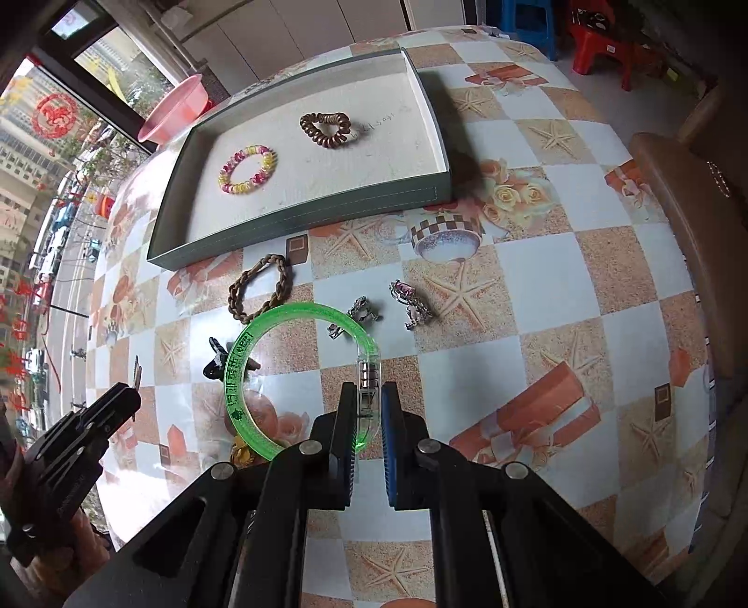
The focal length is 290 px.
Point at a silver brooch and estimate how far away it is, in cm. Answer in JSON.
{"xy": [419, 313], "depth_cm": 17.6}
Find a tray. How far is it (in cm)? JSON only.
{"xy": [393, 165], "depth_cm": 20.8}
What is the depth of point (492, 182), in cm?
18.6
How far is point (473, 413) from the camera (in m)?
0.160
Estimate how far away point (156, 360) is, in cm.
24.1
